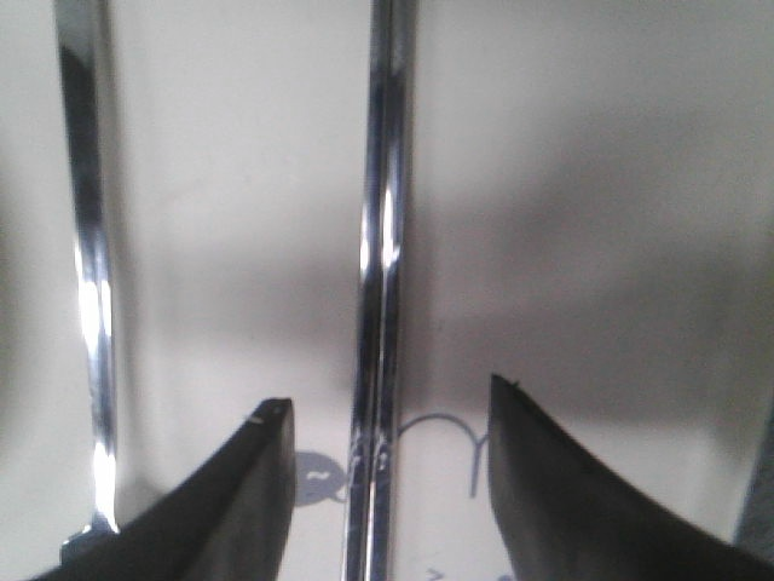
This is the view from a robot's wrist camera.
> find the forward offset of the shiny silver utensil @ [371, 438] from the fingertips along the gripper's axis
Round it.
0.03 m
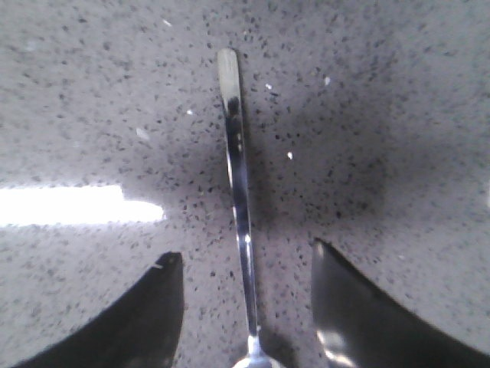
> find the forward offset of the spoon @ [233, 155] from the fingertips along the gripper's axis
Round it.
0.07 m
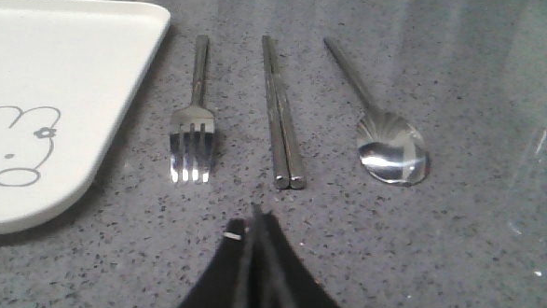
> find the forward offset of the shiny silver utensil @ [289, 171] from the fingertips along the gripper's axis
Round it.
0.11 m
